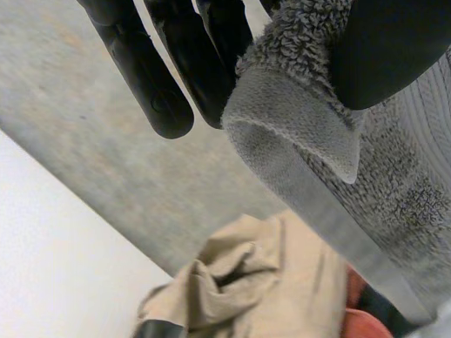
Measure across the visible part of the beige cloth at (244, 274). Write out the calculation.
True size ≈ 21.1 cm
Edges: (178, 274), (346, 274)
Apparent size = 346 - 178 = 168 px
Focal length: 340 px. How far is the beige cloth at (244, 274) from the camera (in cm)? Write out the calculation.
Depth = focal length · true size / apparent size = 340 · 21.1 / 168 = 42.7 cm
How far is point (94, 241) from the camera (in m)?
0.66
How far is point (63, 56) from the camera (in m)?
0.67
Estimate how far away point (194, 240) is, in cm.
74.4
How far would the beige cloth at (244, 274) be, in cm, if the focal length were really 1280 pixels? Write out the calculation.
Depth = focal length · true size / apparent size = 1280 · 21.1 / 168 = 160.8 cm
